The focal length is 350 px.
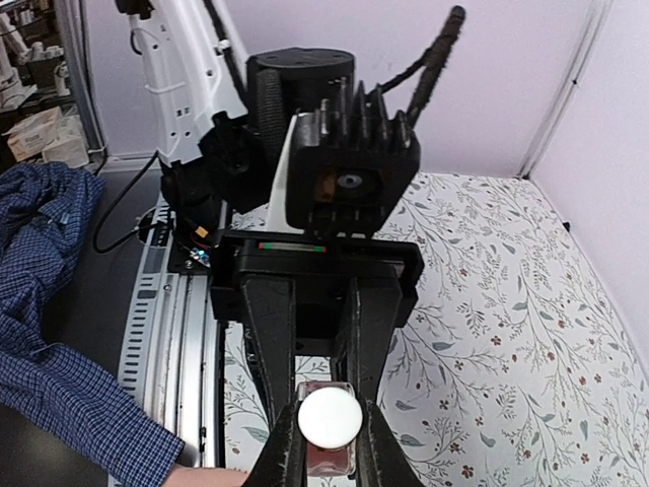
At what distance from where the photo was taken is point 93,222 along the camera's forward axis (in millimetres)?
511

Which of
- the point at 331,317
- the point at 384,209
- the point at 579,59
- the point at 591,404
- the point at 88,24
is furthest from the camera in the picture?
the point at 579,59

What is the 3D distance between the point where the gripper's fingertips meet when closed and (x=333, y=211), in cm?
6.5

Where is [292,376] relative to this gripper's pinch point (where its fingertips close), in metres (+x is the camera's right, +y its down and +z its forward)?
(-0.013, -0.004, 0.023)

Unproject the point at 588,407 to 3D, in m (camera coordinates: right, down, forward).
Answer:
(0.400, 0.253, 0.379)

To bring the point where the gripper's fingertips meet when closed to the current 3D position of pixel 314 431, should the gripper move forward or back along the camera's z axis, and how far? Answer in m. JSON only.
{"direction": "back", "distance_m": 0.019}

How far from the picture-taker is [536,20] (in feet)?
1.68

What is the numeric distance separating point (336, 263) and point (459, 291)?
418 mm

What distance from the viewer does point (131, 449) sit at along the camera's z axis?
26.1cm

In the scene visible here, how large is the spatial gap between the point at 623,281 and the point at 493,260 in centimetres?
31.0

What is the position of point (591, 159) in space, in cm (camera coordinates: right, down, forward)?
(58.2, -17.9, 58.8)

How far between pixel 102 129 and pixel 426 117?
2.231 feet

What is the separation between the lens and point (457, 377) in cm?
40.9

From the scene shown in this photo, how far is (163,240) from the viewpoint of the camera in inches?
19.86

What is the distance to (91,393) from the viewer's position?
304mm

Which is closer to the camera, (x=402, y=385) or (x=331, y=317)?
(x=331, y=317)

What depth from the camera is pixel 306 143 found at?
0.08 meters

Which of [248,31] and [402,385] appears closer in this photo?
[402,385]

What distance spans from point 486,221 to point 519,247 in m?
0.08

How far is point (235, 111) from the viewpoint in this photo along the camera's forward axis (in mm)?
248

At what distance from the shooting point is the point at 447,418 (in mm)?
371

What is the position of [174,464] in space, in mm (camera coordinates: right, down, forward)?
(-153, 226, 279)

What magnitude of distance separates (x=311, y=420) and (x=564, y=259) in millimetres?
705

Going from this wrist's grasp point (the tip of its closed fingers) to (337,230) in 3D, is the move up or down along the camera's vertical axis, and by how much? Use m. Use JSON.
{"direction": "up", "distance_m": 0.056}

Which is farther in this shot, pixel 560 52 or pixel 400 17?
pixel 560 52

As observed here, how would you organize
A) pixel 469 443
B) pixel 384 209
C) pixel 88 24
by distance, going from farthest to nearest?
pixel 88 24 → pixel 469 443 → pixel 384 209

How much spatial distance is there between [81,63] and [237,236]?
0.60 meters
